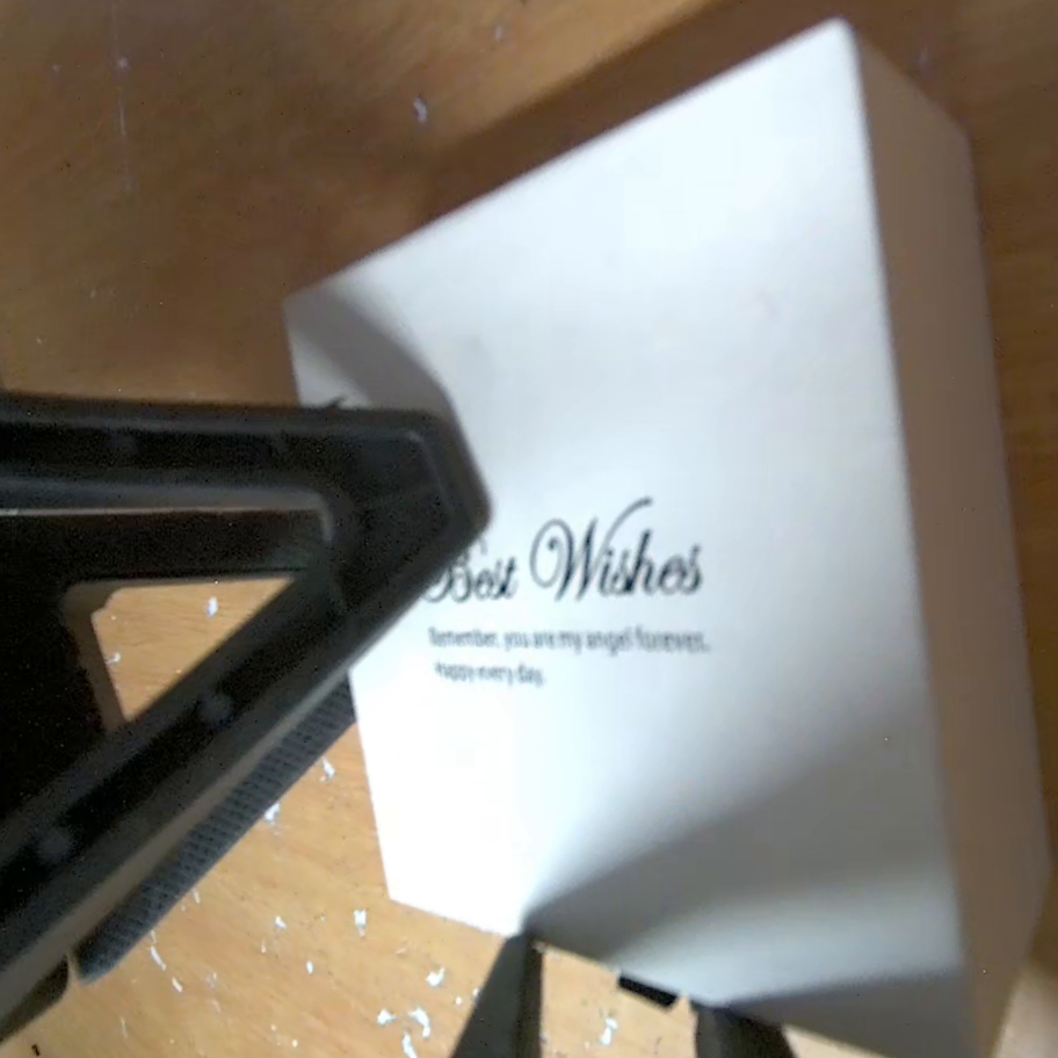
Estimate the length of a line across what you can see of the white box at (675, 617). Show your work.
Physical size: about 7.8 cm
Edges: (615, 129), (723, 1003)
Apparent size = sqrt((723 - 615)^2 + (1003 - 129)^2) = 881 px
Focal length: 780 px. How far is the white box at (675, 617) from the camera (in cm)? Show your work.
Depth = focal length * physical size / apparent size = 780 * 7.8 / 881 = 6.9 cm
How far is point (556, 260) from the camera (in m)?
0.07
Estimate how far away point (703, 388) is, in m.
0.07
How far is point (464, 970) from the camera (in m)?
0.16
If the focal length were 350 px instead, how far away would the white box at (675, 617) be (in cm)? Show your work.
Depth = focal length * physical size / apparent size = 350 * 7.8 / 881 = 3.1 cm
